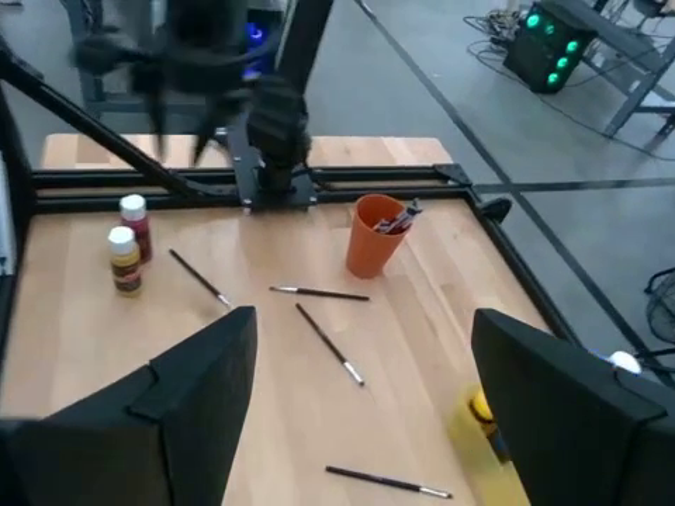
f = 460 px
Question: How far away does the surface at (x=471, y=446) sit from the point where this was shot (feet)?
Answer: 1.7 ft

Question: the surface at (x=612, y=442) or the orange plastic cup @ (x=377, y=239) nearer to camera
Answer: The surface at (x=612, y=442)

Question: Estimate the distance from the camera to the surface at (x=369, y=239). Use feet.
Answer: 2.0 ft

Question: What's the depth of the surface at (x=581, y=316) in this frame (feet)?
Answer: 6.4 ft

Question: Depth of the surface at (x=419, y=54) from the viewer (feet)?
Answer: 11.3 ft

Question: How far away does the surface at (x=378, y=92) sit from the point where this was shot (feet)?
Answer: 9.5 ft

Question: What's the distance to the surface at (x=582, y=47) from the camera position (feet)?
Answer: 10.7 ft

